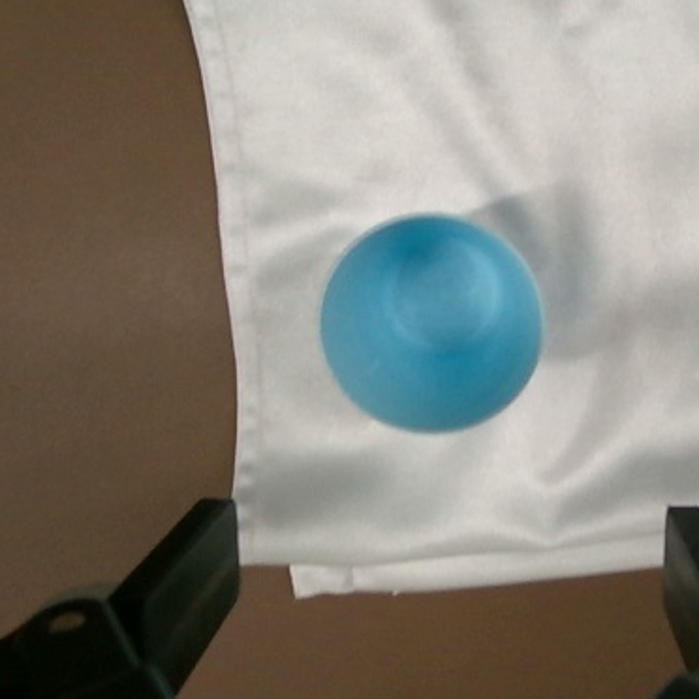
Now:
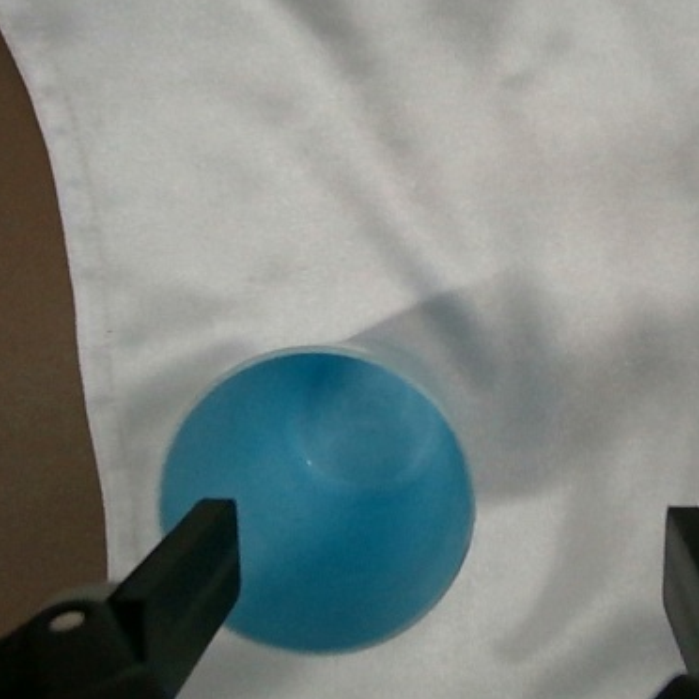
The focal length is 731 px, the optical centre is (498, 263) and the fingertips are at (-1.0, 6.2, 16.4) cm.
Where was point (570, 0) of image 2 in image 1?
out of view
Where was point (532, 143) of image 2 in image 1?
[585, 81]
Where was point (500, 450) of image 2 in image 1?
[547, 322]
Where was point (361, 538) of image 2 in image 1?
[443, 375]
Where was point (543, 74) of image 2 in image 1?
[597, 25]
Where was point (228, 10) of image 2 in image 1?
out of view
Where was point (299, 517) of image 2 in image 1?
[396, 359]
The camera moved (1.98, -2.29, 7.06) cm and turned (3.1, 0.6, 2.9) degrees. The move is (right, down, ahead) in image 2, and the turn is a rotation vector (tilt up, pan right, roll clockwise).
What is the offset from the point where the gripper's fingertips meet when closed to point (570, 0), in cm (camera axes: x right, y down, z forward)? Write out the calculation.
Match in image 1: out of view, so can't triangulate
Depth by eye ≈ 25.6 cm
Right of the camera = (x − centre x) × depth ÷ focal length = (570 − 498) × 25.6 ÷ 731 = 2.5 cm
Down from the camera = (y − centre y) × depth ÷ focal length = (0 − 263) × 25.6 ÷ 731 = -9.2 cm
Offset = (right, down, depth) − fingertips = (2.5, -9.2, 25.6) − (-1.0, 6.2, 16.4) = (3.5, -15.4, 9.2) cm
Is that point where the fingertips would close? no
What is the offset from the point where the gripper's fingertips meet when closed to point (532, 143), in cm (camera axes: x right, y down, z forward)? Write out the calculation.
Match in image 1: (585, 81)
Lens distortion: small
Corrected for the turn = (585, 81) rotated by (-3.1, -0.6, -2.9) degrees = (568, 119)
Parallax in x = 568 − 532 = 36 px
Pixels from centre = 568 − 498 = 70 px
Depth = (focal length × move right − pixels from centre × move ahead) ÷ parallax = (731 × 1.98 − 70 × 7.06) ÷ 36 = (1447.38 − 494.2) ÷ 36 = 953.18 ÷ 36 = 26.5 cm
Right of the camera = (x − centre x) × depth ÷ focal length = (532 − 498) × 26.5 ÷ 731 = 1.2 cm
Down from the camera = (y − centre y) × depth ÷ focal length = (143 − 263) × 26.5 ÷ 731 = -4.4 cm
Offset = (right, down, depth) − fingertips = (1.2, -4.4, 26.5) − (-1.0, 6.2, 16.4) = (2.2, -10.6, 10.1) cm
Is that point where the fingertips would close? no
